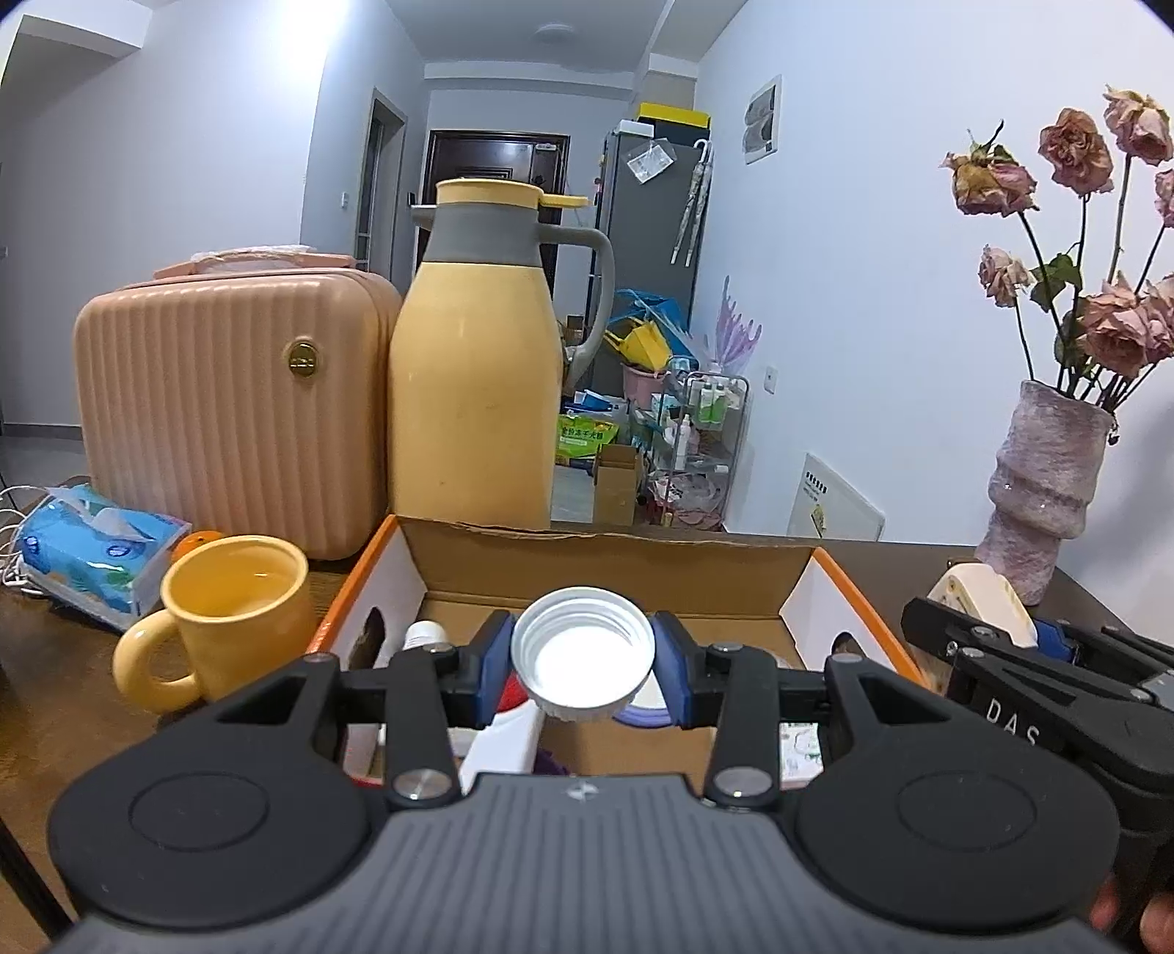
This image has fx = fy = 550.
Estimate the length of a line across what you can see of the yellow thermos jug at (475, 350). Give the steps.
Actual size ≈ 14.8 cm
Endpoints: (392, 337), (585, 369)
Size in pixels = sqrt((585 - 392)^2 + (369 - 337)^2) = 196 px
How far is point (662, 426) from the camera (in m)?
2.236
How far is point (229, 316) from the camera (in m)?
0.322
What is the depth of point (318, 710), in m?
0.074
